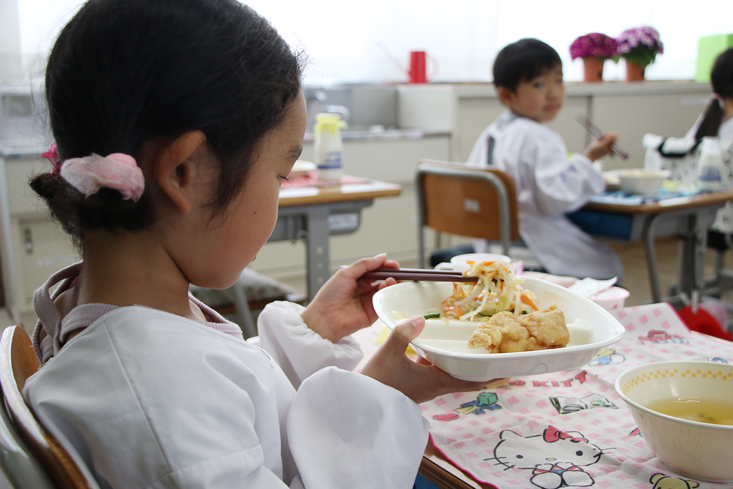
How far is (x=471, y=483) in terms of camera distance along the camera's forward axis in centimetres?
60

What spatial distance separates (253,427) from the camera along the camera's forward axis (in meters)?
0.55

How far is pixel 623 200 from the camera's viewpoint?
2139mm

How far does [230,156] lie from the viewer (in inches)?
22.7

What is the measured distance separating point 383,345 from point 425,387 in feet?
0.22

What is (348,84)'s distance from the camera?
404cm

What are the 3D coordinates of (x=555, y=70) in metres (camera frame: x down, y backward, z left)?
(-0.69, -2.38, -0.75)

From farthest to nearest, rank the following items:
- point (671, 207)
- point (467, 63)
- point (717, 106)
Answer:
point (467, 63)
point (717, 106)
point (671, 207)

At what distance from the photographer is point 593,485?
580 mm

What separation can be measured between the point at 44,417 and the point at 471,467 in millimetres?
404

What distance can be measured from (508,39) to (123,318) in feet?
14.2

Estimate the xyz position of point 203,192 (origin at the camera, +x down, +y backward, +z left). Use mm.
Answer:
(-49, -574, 156)

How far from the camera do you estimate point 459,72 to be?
4309 millimetres

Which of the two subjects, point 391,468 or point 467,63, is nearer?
point 391,468

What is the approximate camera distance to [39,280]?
9.41 feet

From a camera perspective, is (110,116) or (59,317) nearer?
(110,116)

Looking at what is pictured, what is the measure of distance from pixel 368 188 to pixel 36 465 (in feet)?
5.86

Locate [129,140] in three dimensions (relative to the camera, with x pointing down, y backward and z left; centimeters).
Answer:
(-9, -53, 21)

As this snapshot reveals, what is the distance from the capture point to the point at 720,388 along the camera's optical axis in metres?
0.64

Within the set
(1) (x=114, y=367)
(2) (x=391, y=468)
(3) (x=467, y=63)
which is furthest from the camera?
(3) (x=467, y=63)

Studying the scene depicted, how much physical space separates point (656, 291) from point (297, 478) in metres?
1.95

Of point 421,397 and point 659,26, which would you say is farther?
point 659,26

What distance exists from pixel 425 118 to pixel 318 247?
2077 mm
